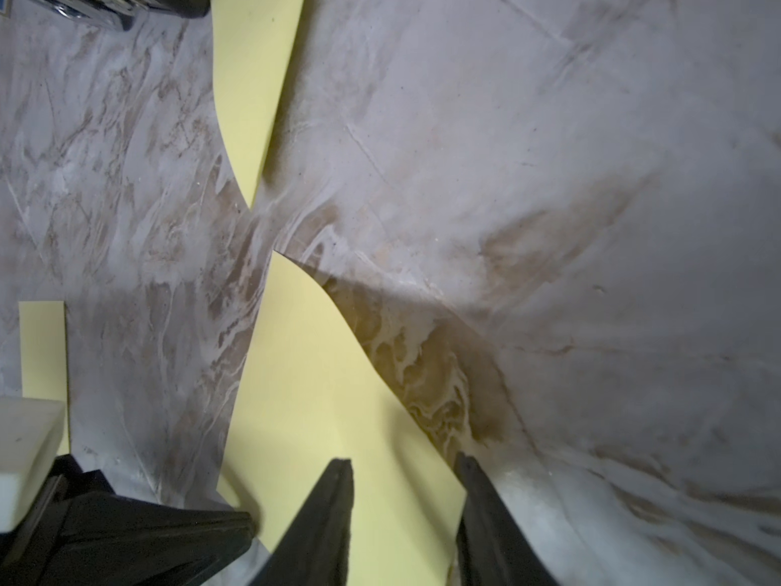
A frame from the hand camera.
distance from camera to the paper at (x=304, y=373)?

16.6 centimetres

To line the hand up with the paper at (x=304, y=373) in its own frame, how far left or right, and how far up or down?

Left by 5.0 centimetres; down by 2.4 centimetres

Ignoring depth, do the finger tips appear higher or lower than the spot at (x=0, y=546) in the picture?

Higher

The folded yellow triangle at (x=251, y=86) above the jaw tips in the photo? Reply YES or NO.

YES

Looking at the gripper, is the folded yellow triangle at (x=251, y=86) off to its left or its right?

Left

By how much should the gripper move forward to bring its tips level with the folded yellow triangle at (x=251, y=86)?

12.3 centimetres

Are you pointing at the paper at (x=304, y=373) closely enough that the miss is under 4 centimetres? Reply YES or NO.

NO

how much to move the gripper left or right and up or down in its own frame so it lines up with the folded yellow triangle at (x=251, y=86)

Left by 7.6 centimetres; up by 9.4 centimetres

